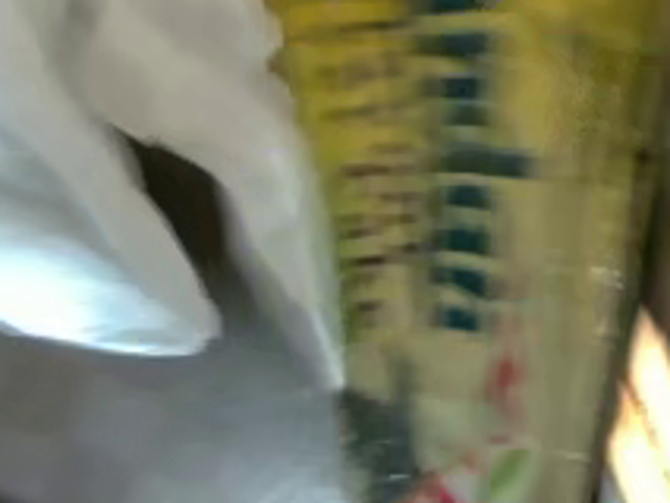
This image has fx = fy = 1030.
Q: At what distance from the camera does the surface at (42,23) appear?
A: About 147 millimeters
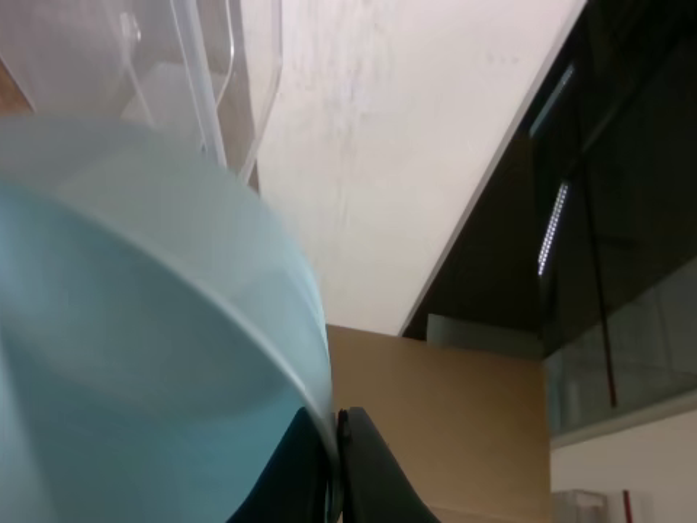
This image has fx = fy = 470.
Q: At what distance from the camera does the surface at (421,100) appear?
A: About 609 millimeters
